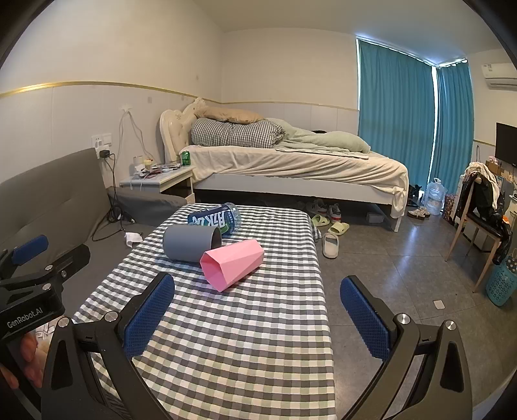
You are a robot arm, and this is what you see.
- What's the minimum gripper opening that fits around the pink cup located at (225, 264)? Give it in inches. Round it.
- 2 in.
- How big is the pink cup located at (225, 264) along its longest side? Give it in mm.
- 108 mm.
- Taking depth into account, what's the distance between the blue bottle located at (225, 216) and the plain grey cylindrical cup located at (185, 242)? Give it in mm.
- 123 mm.
